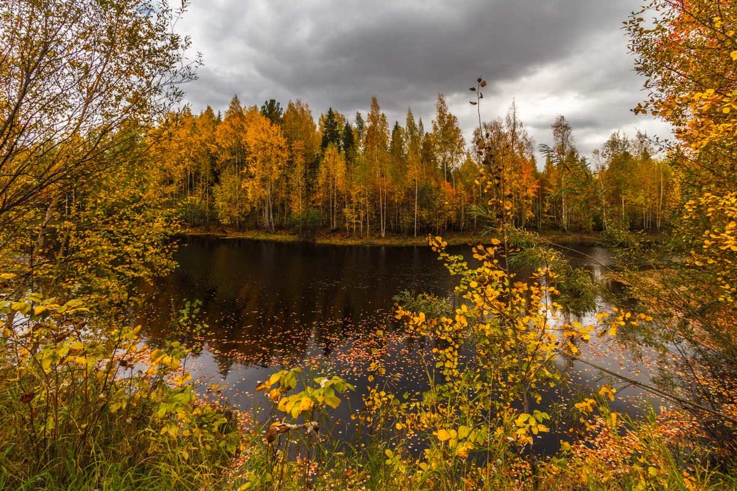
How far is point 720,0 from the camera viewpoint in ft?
12.1

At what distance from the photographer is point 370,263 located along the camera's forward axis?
973 inches

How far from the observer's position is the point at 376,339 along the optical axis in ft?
35.0

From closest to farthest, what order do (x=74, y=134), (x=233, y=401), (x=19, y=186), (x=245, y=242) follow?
(x=19, y=186), (x=74, y=134), (x=233, y=401), (x=245, y=242)

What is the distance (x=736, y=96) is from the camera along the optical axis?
8.00 feet

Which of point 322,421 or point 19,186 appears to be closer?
point 19,186

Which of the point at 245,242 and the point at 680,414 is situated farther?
the point at 245,242

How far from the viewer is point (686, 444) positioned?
4703 mm

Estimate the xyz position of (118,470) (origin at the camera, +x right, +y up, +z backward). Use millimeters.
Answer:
(-1789, -1613, -2125)

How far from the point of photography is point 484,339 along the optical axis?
3.54 meters

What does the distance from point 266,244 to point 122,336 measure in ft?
106

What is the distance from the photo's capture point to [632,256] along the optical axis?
10.7 ft

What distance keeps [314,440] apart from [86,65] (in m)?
6.10

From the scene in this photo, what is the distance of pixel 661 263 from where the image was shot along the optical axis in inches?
154

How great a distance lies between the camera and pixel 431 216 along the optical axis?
37.1m

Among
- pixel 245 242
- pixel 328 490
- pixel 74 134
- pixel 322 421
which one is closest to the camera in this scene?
pixel 328 490

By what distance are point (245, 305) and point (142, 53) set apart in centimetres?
1114

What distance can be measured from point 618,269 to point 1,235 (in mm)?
8814

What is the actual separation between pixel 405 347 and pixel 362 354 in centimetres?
152

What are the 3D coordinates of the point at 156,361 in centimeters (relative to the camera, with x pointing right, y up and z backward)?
(-152, -83, -213)

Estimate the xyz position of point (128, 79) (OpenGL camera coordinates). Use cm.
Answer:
(-389, 269, -481)

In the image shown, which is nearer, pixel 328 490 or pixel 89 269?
pixel 328 490

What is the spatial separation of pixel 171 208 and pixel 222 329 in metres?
5.10
